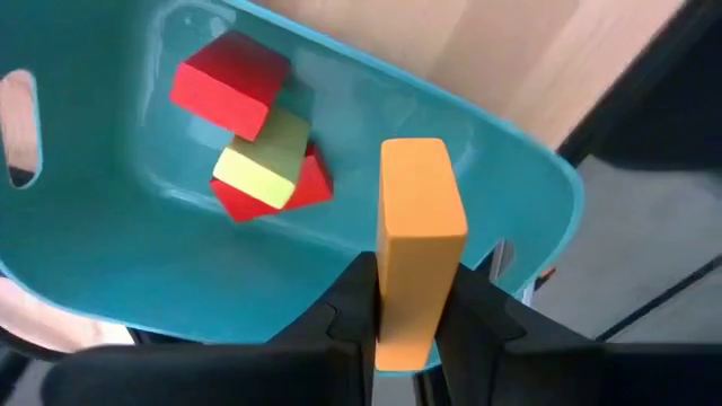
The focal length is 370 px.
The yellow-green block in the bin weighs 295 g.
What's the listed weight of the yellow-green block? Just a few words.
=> 295 g
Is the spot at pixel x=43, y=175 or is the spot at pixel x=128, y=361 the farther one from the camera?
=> the spot at pixel x=43, y=175
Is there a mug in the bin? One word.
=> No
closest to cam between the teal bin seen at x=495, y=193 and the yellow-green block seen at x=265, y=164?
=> the yellow-green block
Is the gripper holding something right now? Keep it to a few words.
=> Yes, an orange block.
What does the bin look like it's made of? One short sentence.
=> It looks like it's made of smooth plastic.
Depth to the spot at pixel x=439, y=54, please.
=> 176 millimeters
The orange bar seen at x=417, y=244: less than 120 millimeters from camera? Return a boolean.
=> true
